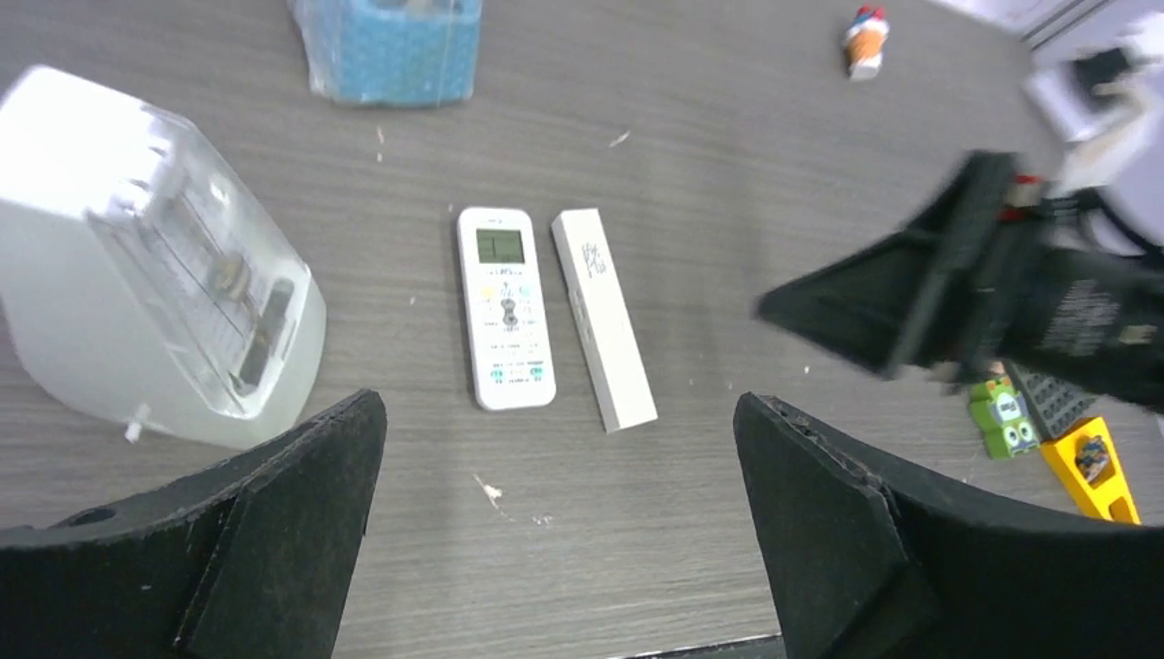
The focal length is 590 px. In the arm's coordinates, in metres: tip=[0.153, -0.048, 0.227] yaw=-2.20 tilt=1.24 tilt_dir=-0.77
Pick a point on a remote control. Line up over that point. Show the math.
Remote control: pixel (494, 229)
Going straight down, the gripper lands at: (426, 483)
Error right in the picture ≈ 0.026 m
Error up in the picture ≈ 0.159 m
Picture right, in the arm's axes = (cos(yaw), sin(yaw)) = (cos(-2.20), sin(-2.20)) = (-0.589, -0.808)
Picture up, in the arm's axes = (-sin(yaw), cos(yaw)) = (0.808, -0.589)
Move = error right × picture right + error up × picture up = 0.026 × (-0.589, -0.808) + 0.159 × (0.808, -0.589) = (0.113, -0.115) m
Target = tip + move = (0.153, -0.048) + (0.113, -0.115) = (0.266, -0.163) m
Length of the move = √(0.113² + (-0.115)²) = 0.161 m
Lined up before moving (within 0.02 m)? 0.161 ≥ 0.02, so no
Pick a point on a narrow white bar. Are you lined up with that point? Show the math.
Narrow white bar: pixel (579, 236)
Going straight down, the gripper lands at: (426, 483)
Error right in the picture ≈ 0.085 m
Error up in the picture ≈ 0.164 m
Picture right, in the arm's axes = (cos(yaw), sin(yaw)) = (cos(-2.20), sin(-2.20)) = (-0.589, -0.808)
Picture up, in the arm's axes = (-sin(yaw), cos(yaw)) = (0.808, -0.589)
Move = error right × picture right + error up × picture up = 0.085 × (-0.589, -0.808) + 0.164 × (0.808, -0.589) = (0.082, -0.165) m
Target = tip + move = (0.153, -0.048) + (0.082, -0.165) = (0.235, -0.213) m
Length of the move = √(0.082² + (-0.165)²) = 0.184 m
Lined up (within 0.02 m)? 0.184 ≥ 0.02, so no
